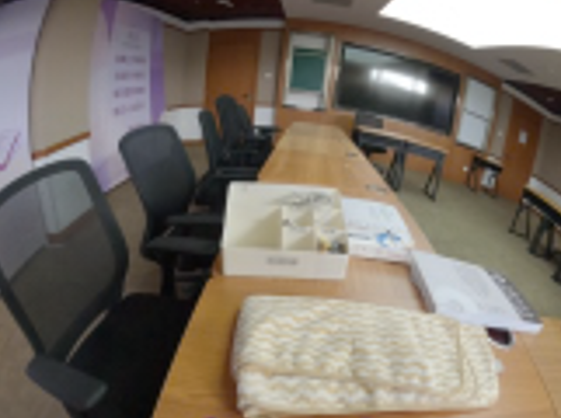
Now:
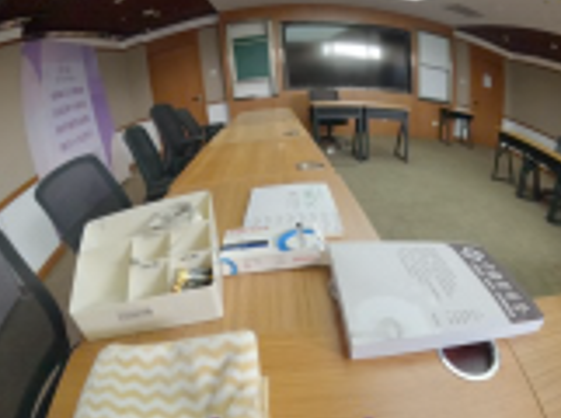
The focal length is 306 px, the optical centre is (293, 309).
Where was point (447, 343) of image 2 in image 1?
[486, 323]
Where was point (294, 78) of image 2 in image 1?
[343, 98]
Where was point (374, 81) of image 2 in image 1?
[415, 117]
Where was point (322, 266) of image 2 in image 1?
[405, 263]
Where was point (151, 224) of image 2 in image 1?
[291, 200]
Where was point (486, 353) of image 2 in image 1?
[505, 335]
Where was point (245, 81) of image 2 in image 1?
[297, 91]
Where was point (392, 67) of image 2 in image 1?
[434, 107]
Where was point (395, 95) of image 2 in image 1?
[434, 135]
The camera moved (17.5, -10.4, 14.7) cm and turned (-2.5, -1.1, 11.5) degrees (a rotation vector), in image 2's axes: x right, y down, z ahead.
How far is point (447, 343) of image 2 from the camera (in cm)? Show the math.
In image 1: (486, 323)
Lens distortion: too large to triangulate
Depth ≈ 31.5 cm
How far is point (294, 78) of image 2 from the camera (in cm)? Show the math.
In image 1: (343, 98)
Lens distortion: too large to triangulate
Depth ≈ 400.0 cm
